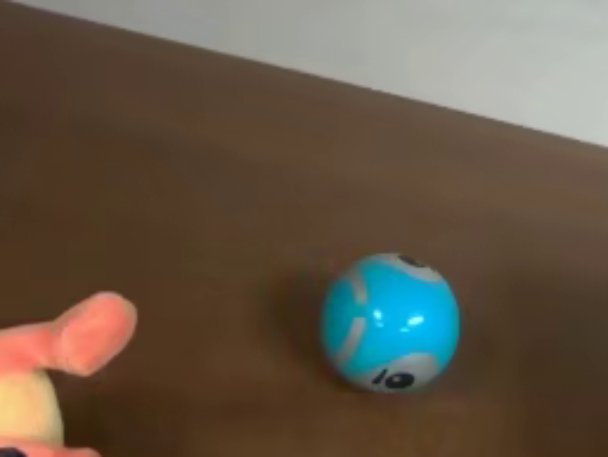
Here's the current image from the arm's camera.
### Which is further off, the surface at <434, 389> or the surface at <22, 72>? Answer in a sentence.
I'd go with the surface at <22, 72>.

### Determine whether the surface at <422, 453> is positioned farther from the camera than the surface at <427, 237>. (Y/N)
N

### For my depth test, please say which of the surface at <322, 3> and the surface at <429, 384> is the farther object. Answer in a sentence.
That's the surface at <322, 3>.

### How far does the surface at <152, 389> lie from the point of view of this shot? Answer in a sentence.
The camera is 32.7 cm from the surface at <152, 389>.

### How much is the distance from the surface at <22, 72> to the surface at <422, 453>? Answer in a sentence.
The distance is about 37.6 cm.

